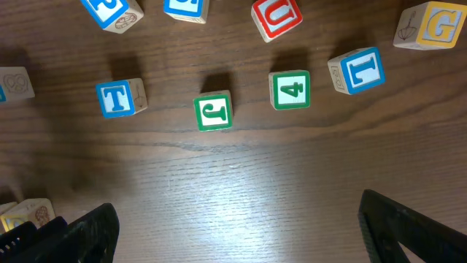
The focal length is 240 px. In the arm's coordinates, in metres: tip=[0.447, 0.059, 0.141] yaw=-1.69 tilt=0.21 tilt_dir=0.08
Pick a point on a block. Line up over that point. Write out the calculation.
Block: at (432, 21)
Spot straight below the gripper: (238, 133)
Offset right in the image ≈ 0.148 m
Offset up in the image ≈ 0.096 m
Image right, in the arm's axes = (cos(yaw), sin(yaw)) = (cos(-1.69), sin(-1.69)) = (-0.119, -0.993)
Image up, in the arm's axes = (-sin(yaw), cos(yaw)) = (0.993, -0.119)
Move = offset right × image right + offset up × image up = 0.148 × (-0.119, -0.993) + 0.096 × (0.993, -0.119) = (0.078, -0.158) m
New position = tip + move = (0.447, 0.059) + (0.078, -0.158) = (0.525, -0.099) m
Length of the move = √(0.078² + (-0.158)²) = 0.176 m
Already lined up (within 0.02 m)? 0.176 ≥ 0.02, so no
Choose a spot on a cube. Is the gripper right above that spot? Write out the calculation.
Cube: at (355, 68)
Spot straight below the gripper: (238, 133)
Offset right in the image ≈ 0.094 m
Offset up in the image ≈ 0.062 m
Image right, in the arm's axes = (cos(yaw), sin(yaw)) = (cos(-1.69), sin(-1.69)) = (-0.119, -0.993)
Image up, in the arm's axes = (-sin(yaw), cos(yaw)) = (0.993, -0.119)
Move = offset right × image right + offset up × image up = 0.094 × (-0.119, -0.993) + 0.062 × (0.993, -0.119) = (0.050, -0.101) m
New position = tip + move = (0.447, 0.059) + (0.050, -0.101) = (0.497, -0.042) m
Length of the move = √(0.050² + (-0.101)²) = 0.113 m
Lined up (within 0.02 m)? 0.113 ≥ 0.02, so no
